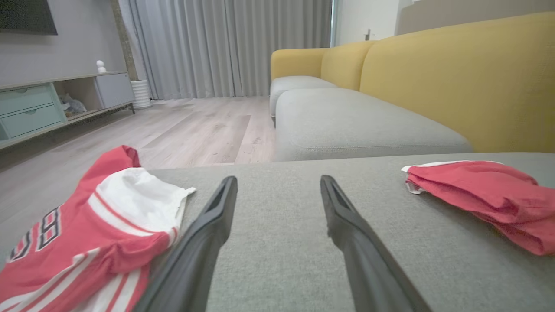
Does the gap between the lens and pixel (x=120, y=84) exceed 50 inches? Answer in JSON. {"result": true}
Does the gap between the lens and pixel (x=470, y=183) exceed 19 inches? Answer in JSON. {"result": false}
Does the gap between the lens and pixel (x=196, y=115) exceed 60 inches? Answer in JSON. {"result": true}
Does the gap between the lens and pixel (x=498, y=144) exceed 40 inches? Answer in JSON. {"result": false}
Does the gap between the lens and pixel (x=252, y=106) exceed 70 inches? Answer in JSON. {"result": true}
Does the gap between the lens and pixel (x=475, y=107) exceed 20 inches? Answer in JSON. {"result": true}
